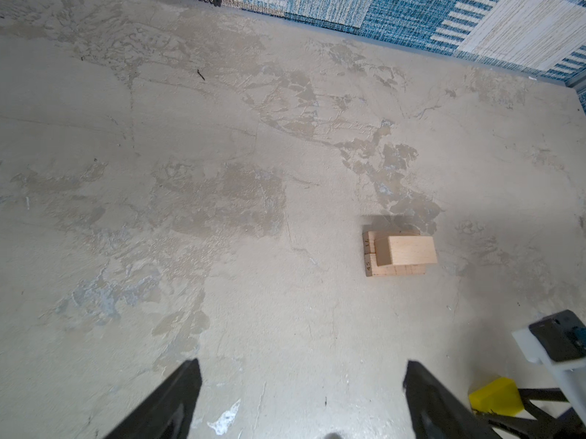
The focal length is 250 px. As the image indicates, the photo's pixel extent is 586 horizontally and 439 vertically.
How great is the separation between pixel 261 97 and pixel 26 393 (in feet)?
1.133

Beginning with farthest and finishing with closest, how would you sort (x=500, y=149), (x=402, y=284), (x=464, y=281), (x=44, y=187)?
(x=500, y=149) > (x=464, y=281) > (x=402, y=284) > (x=44, y=187)

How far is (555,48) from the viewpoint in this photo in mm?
470

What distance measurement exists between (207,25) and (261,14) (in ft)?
0.290

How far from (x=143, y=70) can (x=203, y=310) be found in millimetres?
266

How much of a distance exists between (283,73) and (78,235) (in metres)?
0.294

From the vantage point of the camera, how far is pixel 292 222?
0.290m

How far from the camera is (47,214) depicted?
0.237 m

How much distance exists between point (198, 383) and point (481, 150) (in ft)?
1.615

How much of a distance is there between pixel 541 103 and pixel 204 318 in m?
0.707

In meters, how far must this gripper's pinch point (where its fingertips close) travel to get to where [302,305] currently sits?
0.178

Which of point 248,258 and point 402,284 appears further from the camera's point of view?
point 402,284

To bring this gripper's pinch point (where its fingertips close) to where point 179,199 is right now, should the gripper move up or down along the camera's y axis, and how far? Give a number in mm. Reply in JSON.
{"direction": "up", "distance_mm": 68}

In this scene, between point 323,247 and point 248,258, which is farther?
point 323,247

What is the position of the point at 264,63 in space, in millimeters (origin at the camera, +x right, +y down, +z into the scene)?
(-39, -201, 335)

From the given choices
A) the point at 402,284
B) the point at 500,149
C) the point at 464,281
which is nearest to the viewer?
the point at 402,284

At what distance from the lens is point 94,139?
10.30 inches

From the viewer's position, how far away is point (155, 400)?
7.3cm

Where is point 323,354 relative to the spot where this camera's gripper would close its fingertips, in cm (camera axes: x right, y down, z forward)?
(3.0, 8.5, 16.7)

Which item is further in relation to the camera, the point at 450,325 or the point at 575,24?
the point at 575,24

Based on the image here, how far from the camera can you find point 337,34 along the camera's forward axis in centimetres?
38.6

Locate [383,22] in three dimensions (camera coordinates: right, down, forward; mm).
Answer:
(155, -315, 405)

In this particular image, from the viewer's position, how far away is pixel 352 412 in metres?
0.255

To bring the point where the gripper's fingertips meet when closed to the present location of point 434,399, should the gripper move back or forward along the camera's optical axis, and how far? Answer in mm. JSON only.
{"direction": "back", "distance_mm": 25}

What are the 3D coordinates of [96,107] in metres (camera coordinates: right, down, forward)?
(-0.210, -0.113, 0.270)

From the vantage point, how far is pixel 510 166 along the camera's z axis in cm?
40.5

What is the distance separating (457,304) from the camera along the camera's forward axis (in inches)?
12.41
